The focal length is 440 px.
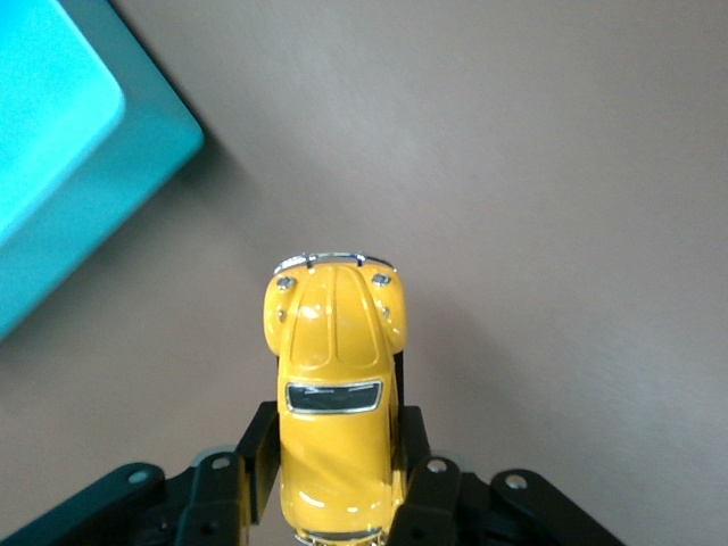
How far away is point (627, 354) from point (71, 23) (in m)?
0.403

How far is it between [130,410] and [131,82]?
0.888 feet

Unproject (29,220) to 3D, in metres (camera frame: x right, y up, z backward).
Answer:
(-0.212, 0.036, -0.273)

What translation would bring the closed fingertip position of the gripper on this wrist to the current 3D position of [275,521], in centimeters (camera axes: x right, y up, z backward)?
(-6.7, -14.2, -20.3)

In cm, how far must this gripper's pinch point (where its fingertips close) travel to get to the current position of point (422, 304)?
17.5

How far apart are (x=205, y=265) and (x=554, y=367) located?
27.8cm

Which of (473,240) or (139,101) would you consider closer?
(139,101)

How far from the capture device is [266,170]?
0.338 m

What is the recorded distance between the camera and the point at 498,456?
1.076ft

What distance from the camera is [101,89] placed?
35.6 centimetres

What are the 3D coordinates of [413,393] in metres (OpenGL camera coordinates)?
(0.035, -0.087, -0.335)

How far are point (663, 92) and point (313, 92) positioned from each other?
0.776 feet

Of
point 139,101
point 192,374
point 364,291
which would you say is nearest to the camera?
point 364,291

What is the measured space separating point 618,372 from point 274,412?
0.260 metres

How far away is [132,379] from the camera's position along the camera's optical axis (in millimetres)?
380

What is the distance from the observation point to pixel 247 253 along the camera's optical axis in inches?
13.69

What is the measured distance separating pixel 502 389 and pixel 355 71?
255 millimetres

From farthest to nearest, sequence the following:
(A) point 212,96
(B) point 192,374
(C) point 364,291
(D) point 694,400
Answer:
(B) point 192,374
(A) point 212,96
(D) point 694,400
(C) point 364,291

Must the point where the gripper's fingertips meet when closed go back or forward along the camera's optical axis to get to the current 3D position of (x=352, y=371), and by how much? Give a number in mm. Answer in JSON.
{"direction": "back", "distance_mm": 27}

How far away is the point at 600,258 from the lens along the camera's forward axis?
301 mm

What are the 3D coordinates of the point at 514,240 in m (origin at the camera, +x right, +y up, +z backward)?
(0.103, 0.026, -0.310)

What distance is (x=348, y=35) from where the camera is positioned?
316mm

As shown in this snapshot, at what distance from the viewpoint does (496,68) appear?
30.0cm

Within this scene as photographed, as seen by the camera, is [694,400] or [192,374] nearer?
[694,400]

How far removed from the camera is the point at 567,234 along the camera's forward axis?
303mm

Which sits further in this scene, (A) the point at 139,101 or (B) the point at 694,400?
(B) the point at 694,400

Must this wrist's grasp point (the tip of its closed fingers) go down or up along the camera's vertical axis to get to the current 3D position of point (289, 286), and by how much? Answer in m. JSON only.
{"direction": "up", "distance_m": 0.060}
